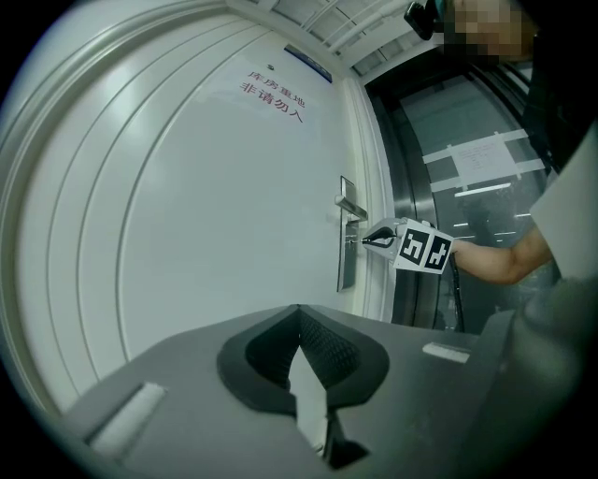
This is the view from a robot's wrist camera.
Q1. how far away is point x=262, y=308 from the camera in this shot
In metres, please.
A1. Looks like 0.22 metres.

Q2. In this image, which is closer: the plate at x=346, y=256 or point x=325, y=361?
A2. Going with point x=325, y=361.

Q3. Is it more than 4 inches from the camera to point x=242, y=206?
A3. Yep

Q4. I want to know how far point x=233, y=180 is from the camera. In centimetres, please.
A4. Roughly 22 centimetres from the viewpoint.

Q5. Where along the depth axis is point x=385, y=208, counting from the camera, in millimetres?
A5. It's about 442 millimetres away.

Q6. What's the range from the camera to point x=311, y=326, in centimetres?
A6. Its depth is about 9 centimetres.

